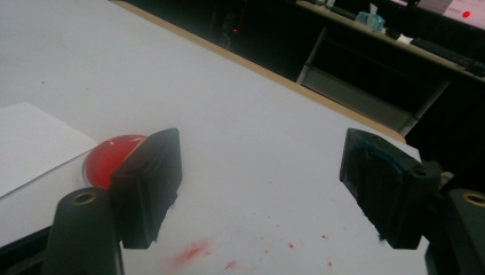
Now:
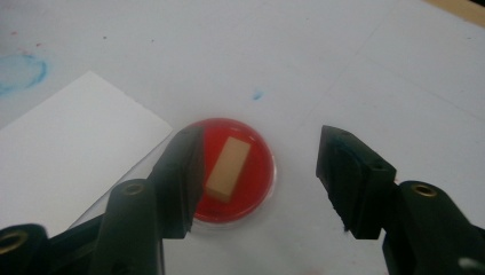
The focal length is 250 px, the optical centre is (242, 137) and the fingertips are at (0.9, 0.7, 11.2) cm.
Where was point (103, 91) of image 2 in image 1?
[36, 115]
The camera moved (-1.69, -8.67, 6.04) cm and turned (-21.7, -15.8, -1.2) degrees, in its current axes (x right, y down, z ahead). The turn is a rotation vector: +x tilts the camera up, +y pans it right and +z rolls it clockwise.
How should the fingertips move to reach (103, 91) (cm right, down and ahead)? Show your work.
Match in image 1: (36, 115)
Lens distortion: small
Corrected for the turn = (36, 115) rotated by (21.7, 15.8, 1.2) degrees = (120, 20)
Disparity in y = 20 - 91 = -71 px
Pixels from centre = 20 - 137 = -117 px
Depth = (focal length × move down - pixels from centre × move ahead) / disparity = (250 × (-8.67) - (-117) × 6.04) / (-71) = (-2167.5 - (-706.68)) / (-71) = -1460.82 / (-71) = 20.6 cm
Right of the camera = (x - centre x) × depth / focal length = (103 - 242) × 20.6 / 250 = -11.5 cm
Down from the camera = (y - centre y) × depth / focal length = (91 - 137) × 20.6 / 250 = -3.8 cm
Offset = (right, down, depth) - fingertips = (-11.5, -3.8, 20.6) - (0.9, 0.7, 11.2) = (-12.4, -4.5, 9.4) cm
Between the fingers? no
